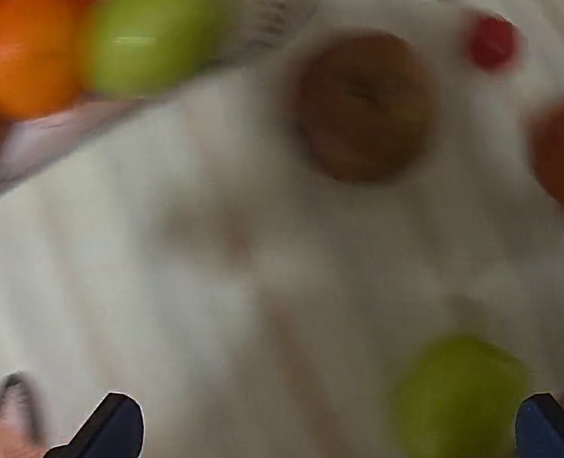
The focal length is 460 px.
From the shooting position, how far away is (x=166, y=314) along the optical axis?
7.83 inches

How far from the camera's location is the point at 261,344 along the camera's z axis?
19.5 cm

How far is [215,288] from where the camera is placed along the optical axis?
0.656ft

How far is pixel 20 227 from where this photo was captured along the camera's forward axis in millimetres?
208

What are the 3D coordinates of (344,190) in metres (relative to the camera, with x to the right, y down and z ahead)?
(0.028, -0.018, 0.205)

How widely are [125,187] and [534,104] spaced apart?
212 mm

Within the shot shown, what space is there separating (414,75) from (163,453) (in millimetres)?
198

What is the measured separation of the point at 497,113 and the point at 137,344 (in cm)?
20.8

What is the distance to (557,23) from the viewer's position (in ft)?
0.721

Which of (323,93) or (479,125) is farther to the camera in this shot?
(479,125)

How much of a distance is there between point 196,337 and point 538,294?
16.3 centimetres

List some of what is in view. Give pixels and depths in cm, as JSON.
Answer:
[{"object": "green fruit", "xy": [453, 401], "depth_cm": 15.0}]

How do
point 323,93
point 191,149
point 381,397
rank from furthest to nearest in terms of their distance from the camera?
point 191,149, point 381,397, point 323,93

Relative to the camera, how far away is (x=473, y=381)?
6.06 inches

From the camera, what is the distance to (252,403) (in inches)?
7.53

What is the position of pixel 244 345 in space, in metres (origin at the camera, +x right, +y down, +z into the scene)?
(-0.017, 0.051, 0.196)

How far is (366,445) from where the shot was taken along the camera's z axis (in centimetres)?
18.6

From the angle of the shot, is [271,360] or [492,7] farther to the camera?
[492,7]
